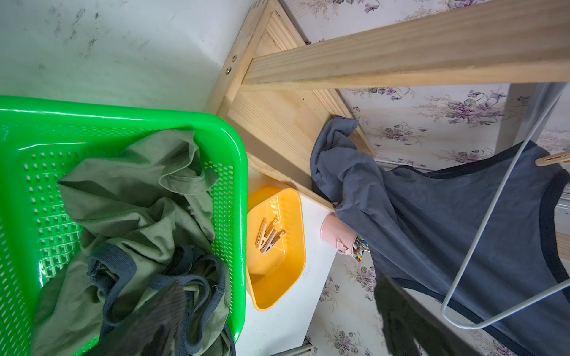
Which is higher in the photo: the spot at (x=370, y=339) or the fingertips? In the photo, the fingertips appear higher than the spot at (x=370, y=339).
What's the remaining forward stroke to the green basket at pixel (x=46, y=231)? Around 114 millimeters to go.
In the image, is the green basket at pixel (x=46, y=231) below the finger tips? No.
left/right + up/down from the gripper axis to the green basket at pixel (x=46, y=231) Go 270 millimeters left and 69 millimeters down.
